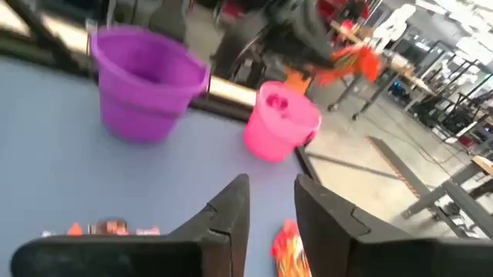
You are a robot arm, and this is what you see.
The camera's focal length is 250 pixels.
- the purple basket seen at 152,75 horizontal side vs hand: Left.
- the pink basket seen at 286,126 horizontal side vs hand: Right.
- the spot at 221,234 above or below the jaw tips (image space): Below.
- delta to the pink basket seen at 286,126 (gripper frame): 0.062 m right, 0.086 m down, 0.358 m forward.
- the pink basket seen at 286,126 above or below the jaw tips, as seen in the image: Above.
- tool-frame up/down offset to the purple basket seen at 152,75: 0.010 m up.
